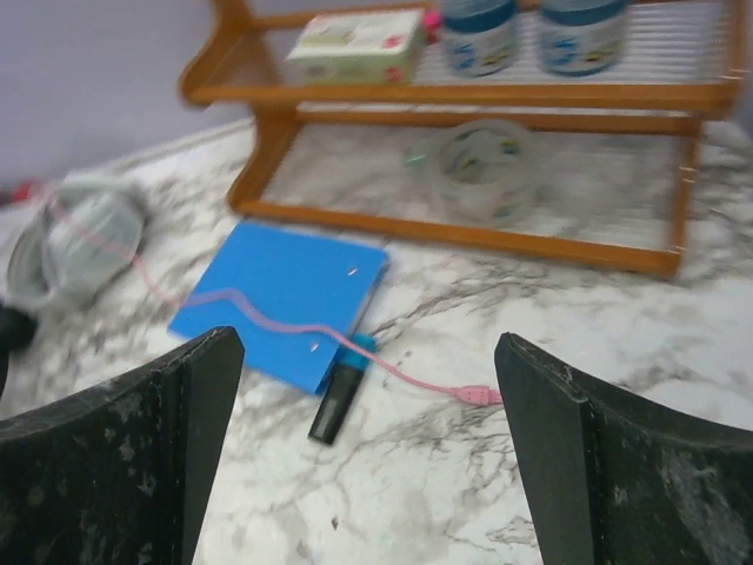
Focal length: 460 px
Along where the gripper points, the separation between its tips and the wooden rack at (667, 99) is 21.3 cm.
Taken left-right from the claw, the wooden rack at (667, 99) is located 20.1 cm right.
